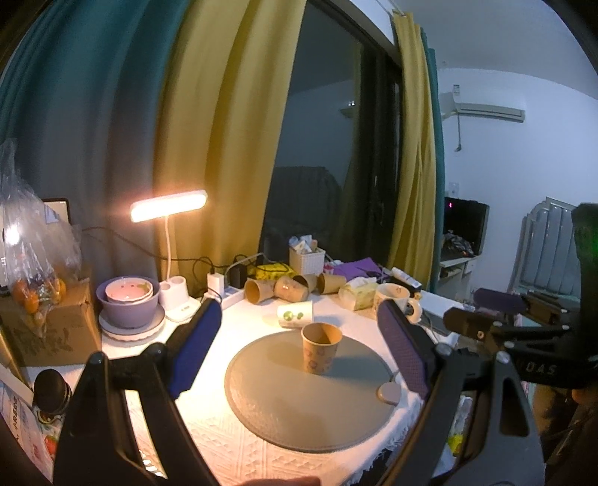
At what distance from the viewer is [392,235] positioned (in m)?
1.275

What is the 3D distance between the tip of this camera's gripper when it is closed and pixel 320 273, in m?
0.679

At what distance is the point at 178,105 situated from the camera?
396 millimetres

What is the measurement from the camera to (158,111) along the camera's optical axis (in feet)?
1.212

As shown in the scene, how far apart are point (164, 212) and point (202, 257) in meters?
0.258

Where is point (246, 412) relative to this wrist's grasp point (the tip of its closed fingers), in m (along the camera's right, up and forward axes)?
(-0.078, -0.224, 0.140)

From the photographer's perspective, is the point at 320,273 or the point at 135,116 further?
the point at 320,273

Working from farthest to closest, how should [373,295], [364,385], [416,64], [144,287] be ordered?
[416,64] > [373,295] > [144,287] > [364,385]

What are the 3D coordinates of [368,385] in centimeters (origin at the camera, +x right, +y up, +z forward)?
(12.7, -25.9, 34.1)

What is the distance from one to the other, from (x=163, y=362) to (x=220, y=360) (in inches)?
14.98

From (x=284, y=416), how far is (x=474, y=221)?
6.536 ft

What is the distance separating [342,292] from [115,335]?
61.5 cm

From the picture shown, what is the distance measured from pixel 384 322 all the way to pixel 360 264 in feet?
2.665

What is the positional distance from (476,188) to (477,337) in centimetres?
228.0

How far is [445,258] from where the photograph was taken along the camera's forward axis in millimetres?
1295

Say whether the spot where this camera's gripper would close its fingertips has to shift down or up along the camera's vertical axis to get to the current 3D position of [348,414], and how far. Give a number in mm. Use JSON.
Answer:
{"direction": "down", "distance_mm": 235}

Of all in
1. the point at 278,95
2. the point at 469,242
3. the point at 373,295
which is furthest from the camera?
the point at 469,242

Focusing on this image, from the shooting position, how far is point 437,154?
3.836 ft

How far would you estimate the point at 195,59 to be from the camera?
1.295 feet

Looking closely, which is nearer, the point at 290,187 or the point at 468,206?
the point at 290,187

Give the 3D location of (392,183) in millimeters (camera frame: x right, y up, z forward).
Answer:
(573, 350, 1268)

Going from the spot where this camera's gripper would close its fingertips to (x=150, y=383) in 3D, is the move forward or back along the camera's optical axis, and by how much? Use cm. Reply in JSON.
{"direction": "back", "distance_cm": 7.8}

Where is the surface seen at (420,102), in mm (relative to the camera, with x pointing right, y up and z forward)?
(754, 858, 1073)

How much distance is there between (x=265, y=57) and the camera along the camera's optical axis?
1.617ft

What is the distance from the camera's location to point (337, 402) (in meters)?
0.305

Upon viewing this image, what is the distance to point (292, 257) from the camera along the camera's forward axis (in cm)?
79.4

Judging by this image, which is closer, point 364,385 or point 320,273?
point 364,385
